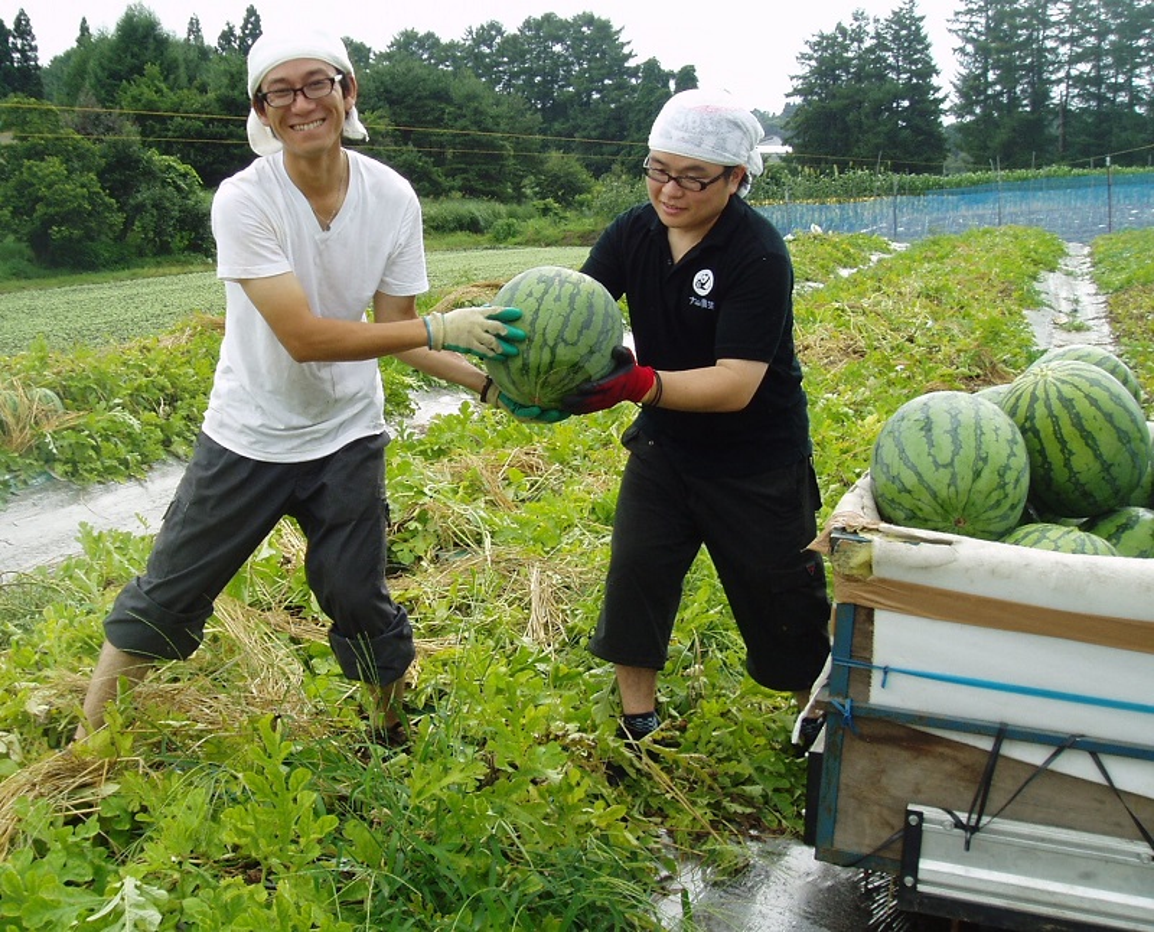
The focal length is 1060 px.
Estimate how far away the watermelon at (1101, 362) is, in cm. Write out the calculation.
Edge pixels: (1030, 365), (1143, 402)
True size: about 31.1 cm
Apparent size = sqrt((1143 - 1030)^2 + (402 - 365)^2) = 119 px
Distance from the camera = focal length * true size / apparent size = 1060 * 31.1 / 119 = 277.0 cm
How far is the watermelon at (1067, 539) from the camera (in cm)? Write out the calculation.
Edge pixels: (1003, 537), (1117, 554)
True size: about 23.3 cm
Apparent size = sqrt((1117 - 1003)^2 + (554 - 537)^2) = 115 px
Distance from the camera = focal length * true size / apparent size = 1060 * 23.3 / 115 = 214.8 cm
